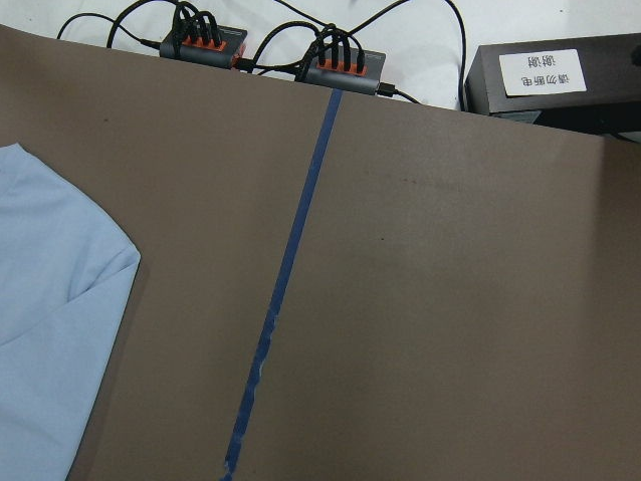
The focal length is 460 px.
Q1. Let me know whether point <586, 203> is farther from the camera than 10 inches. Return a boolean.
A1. true

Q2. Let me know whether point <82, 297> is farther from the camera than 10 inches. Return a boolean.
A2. true

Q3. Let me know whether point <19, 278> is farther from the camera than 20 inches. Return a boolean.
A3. false

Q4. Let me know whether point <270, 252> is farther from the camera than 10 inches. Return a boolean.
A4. true

